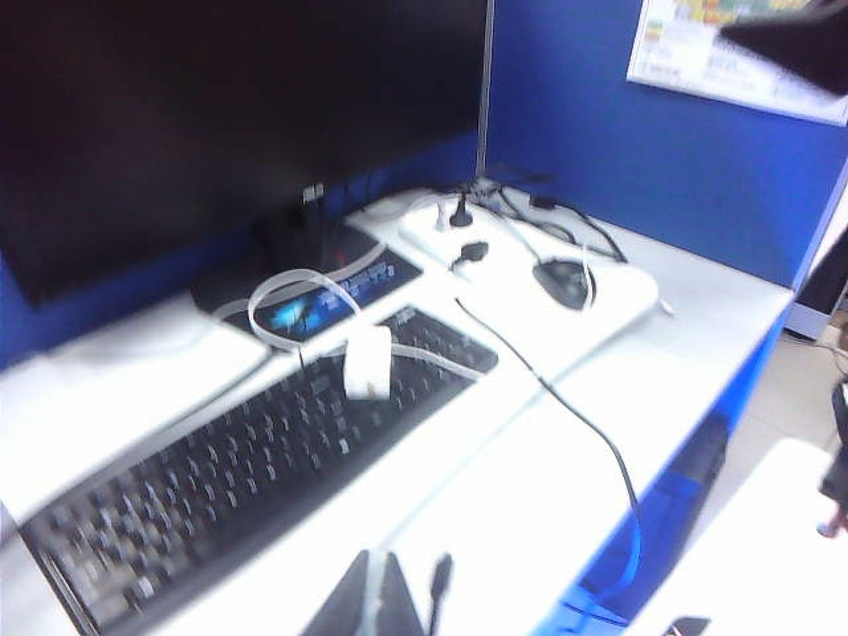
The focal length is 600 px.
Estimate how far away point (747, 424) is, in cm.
175.1
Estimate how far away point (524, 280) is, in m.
0.826
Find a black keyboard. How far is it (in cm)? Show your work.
Pixel: (149, 533)
Edges: (57, 591), (418, 360)
Apparent size = sqrt((418 - 57)**2 + (591 - 360)**2) = 429 px
True size ~ 36.9 cm
Depth = focal length * true size / apparent size = 600 * 36.9 / 429 = 51.6 cm
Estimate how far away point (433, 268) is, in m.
0.845
